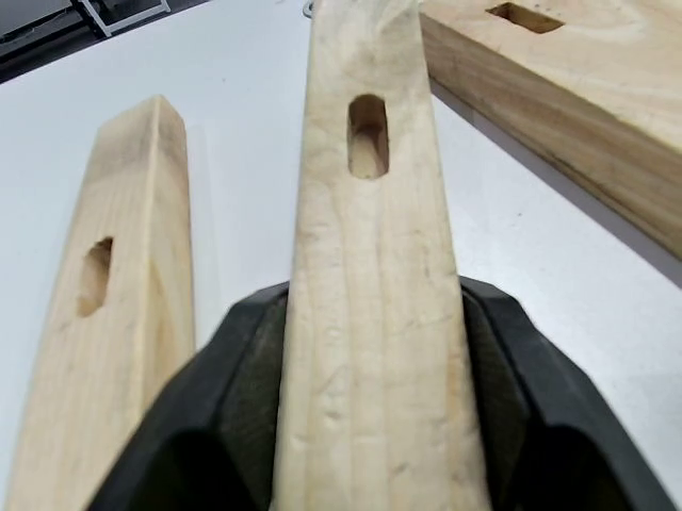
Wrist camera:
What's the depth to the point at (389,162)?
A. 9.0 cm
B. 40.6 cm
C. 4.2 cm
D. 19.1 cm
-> A
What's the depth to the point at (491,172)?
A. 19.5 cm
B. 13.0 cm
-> B
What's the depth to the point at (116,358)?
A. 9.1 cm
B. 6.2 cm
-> A
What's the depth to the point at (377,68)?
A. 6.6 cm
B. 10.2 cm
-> B
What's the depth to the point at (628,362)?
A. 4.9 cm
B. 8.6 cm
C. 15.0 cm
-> B
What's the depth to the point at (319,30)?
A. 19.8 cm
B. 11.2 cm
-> B
